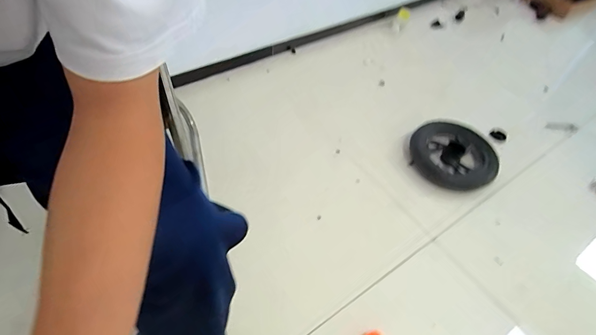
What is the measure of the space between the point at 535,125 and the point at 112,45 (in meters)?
1.515

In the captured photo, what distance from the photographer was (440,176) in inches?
39.68

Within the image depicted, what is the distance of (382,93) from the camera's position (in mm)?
1300

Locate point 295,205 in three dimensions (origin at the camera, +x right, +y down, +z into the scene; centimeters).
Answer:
(-1.0, 12.8, 113.1)

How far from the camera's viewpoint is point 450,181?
100.1cm

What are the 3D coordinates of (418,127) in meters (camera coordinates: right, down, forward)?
(0.410, -0.138, 1.155)

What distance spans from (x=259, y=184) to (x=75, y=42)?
3.241 feet

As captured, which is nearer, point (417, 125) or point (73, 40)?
point (73, 40)

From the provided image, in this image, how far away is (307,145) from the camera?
1.133 m

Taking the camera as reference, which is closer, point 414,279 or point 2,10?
point 2,10

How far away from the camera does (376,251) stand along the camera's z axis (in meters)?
0.983

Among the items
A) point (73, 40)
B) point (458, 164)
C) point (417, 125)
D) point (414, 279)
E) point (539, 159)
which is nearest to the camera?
point (73, 40)

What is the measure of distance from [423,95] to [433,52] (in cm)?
32.5

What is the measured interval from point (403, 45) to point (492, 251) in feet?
3.057

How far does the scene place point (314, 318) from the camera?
1020 millimetres

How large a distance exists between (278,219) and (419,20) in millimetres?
1143

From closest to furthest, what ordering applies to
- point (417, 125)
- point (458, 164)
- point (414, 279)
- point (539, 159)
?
point (414, 279) → point (458, 164) → point (417, 125) → point (539, 159)

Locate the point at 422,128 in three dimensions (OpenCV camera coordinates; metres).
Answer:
(0.412, -0.128, 1.116)

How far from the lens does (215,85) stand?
1.249m

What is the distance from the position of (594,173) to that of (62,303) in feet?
5.017

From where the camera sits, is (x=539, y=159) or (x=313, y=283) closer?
(x=313, y=283)

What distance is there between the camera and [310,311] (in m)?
1.033

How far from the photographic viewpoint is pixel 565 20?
5.225 ft
